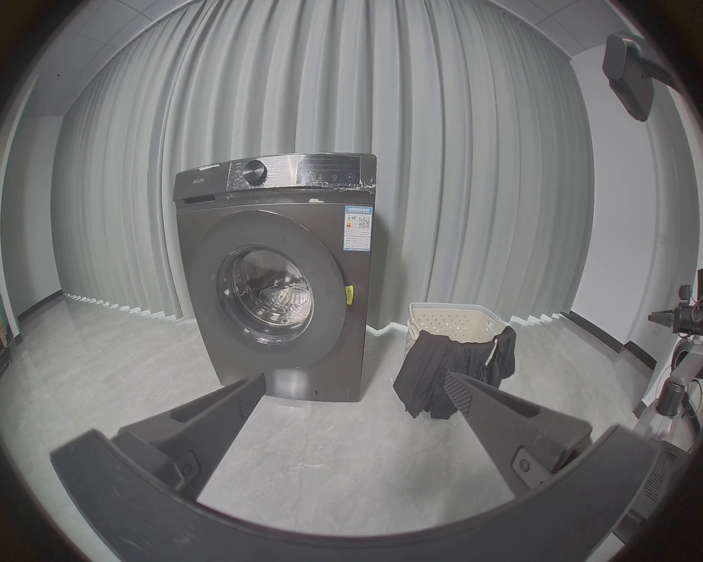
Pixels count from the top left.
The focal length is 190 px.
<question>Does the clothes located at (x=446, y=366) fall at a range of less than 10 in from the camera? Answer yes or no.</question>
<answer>no</answer>
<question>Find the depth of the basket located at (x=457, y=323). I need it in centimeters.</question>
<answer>roughly 80.2 cm</answer>
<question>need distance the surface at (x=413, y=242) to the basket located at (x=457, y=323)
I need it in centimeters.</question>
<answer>roughly 50.8 cm</answer>
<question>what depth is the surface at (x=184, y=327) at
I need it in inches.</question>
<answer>roughly 40.9 in</answer>
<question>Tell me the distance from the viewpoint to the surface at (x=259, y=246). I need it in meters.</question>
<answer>roughly 0.462 m</answer>
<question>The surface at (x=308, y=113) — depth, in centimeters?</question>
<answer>roughly 77.5 cm</answer>
